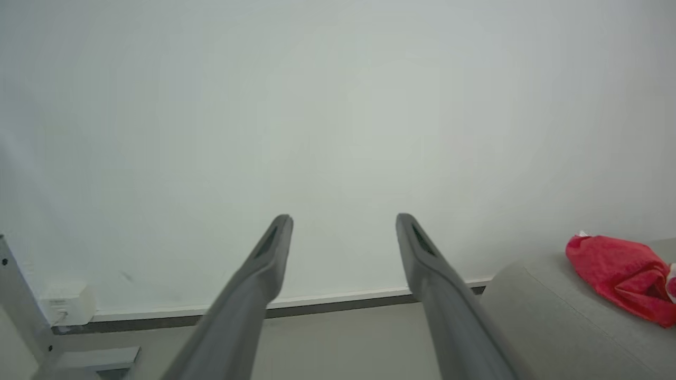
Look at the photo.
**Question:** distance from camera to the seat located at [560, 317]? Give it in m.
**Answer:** I'd estimate 0.462 metres.

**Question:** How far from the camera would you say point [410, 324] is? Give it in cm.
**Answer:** The depth is 80.0 centimetres.

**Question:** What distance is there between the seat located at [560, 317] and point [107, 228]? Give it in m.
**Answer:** roughly 0.962 metres

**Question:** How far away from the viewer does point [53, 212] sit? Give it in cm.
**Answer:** Roughly 53.0 centimetres.

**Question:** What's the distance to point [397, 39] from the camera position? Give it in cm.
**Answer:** About 54.3 centimetres from the camera.

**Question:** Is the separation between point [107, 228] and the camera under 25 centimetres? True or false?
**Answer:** False.

